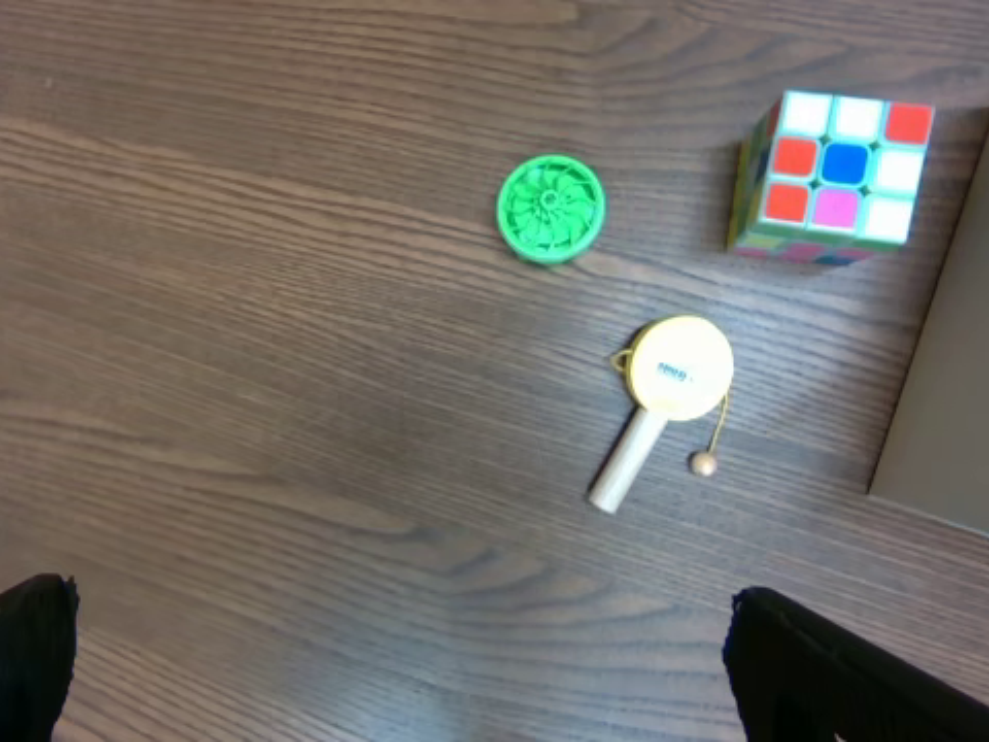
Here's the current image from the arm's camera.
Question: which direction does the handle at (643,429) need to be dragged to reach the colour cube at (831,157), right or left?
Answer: right

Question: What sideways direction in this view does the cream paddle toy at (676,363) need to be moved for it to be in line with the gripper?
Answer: left

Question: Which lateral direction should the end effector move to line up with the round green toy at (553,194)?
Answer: right

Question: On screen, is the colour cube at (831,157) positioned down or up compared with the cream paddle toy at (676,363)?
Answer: up

